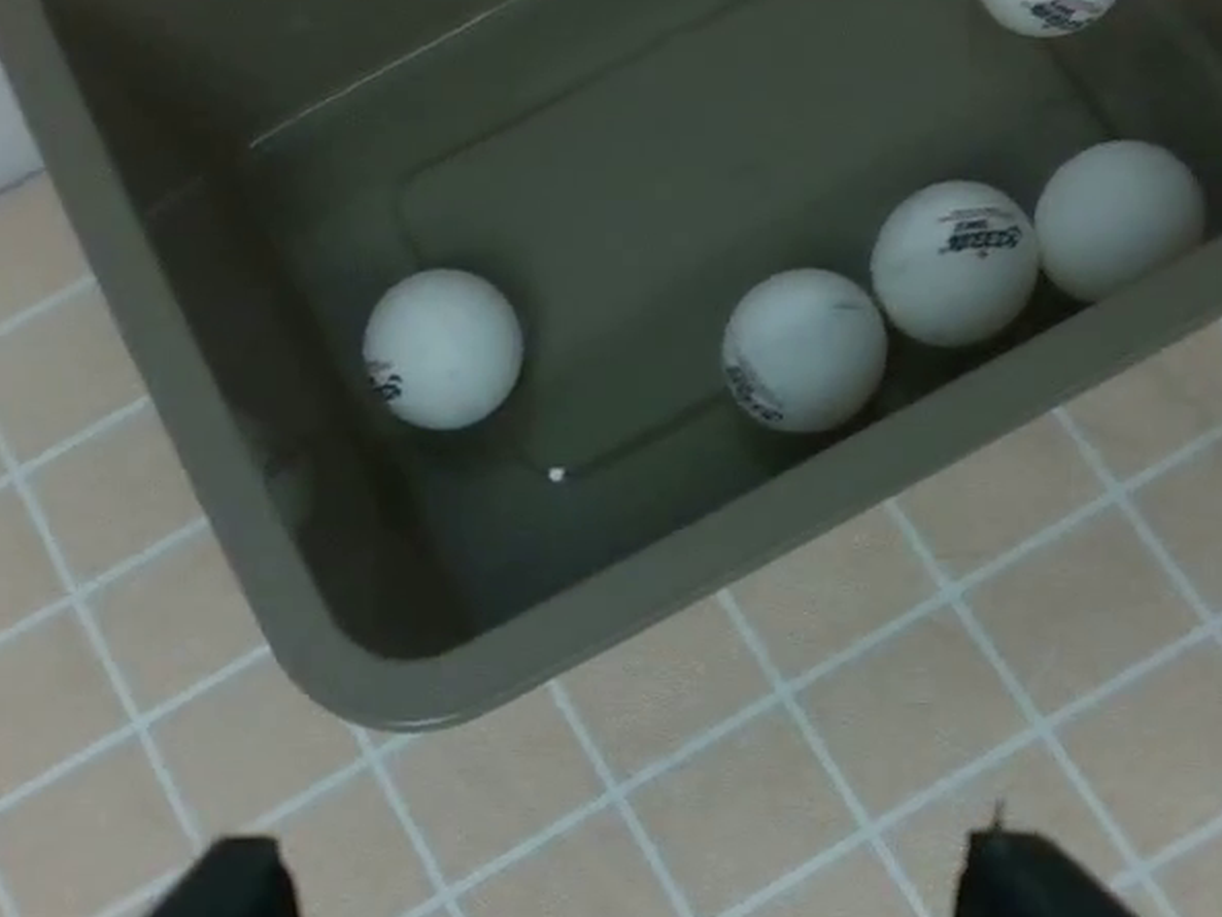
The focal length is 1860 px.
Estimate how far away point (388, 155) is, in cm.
50.9
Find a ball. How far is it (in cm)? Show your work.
Location: (953, 266)
Opposite edges: (894, 326), (1015, 205)
Size in the image = sqrt((1015 - 894)**2 + (326 - 205)**2) = 171 px
Real size ~ 4.0 cm
Depth = focal length * real size / size in the image = 1860 * 4.0 / 171 = 43.5 cm
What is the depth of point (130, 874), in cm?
46.1
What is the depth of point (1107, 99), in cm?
48.8
